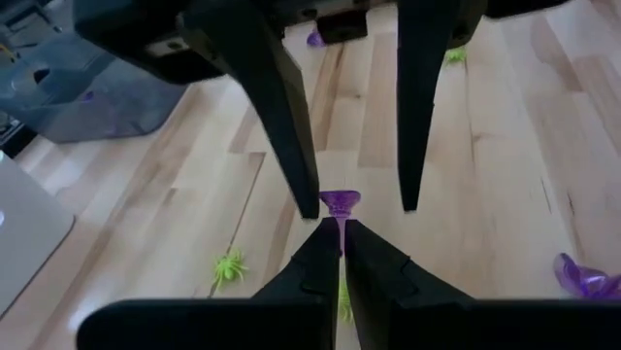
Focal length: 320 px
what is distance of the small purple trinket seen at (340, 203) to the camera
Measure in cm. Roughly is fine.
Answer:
11
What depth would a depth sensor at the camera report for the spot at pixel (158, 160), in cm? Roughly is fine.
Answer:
33
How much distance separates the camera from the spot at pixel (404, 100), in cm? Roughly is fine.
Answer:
10
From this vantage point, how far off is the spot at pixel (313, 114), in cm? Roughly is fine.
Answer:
31
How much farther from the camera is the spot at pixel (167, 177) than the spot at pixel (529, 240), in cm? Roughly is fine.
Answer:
12
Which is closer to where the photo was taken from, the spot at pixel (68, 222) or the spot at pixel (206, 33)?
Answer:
spot at pixel (206, 33)
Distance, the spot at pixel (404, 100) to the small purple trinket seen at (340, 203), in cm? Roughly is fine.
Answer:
4
